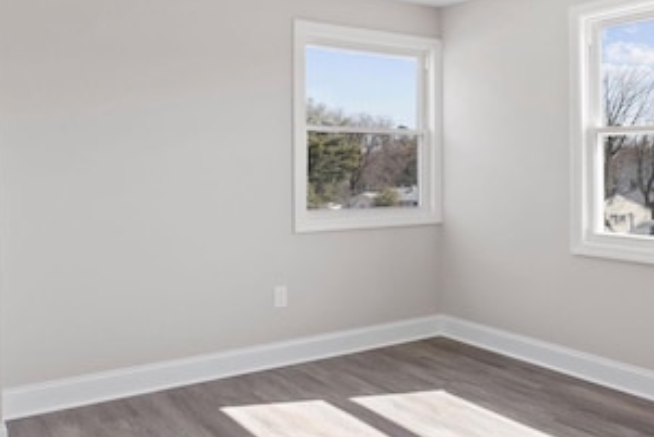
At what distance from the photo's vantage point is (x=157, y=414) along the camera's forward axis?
12.7 feet

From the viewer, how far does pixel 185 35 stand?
4.32 m

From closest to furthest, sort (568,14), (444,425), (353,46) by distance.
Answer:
(444,425) < (568,14) < (353,46)

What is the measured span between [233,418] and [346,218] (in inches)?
66.0

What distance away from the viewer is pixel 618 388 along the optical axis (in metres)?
3.84

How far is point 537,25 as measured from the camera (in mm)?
4353

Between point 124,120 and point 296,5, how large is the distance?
1314 millimetres

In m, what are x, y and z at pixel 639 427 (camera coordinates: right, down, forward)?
(1.50, 1.01, 3.27)

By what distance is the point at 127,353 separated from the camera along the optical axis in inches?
167

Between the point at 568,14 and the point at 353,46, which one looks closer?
the point at 568,14

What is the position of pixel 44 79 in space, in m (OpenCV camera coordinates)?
(-1.40, -0.71, 3.97)

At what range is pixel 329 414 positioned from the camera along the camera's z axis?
373 centimetres

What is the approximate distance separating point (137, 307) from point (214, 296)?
16.9 inches

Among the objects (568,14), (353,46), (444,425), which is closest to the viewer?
(444,425)

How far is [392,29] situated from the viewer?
16.5ft

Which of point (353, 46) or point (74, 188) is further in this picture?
point (353, 46)

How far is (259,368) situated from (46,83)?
199cm

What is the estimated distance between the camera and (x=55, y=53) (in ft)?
13.1

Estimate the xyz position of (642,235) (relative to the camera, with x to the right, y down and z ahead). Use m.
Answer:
(1.76, 0.10, 3.79)

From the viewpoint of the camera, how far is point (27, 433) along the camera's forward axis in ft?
12.2

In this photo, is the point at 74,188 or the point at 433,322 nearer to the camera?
the point at 74,188

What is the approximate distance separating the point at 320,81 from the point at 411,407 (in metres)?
2.24

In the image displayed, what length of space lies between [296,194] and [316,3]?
4.13 ft
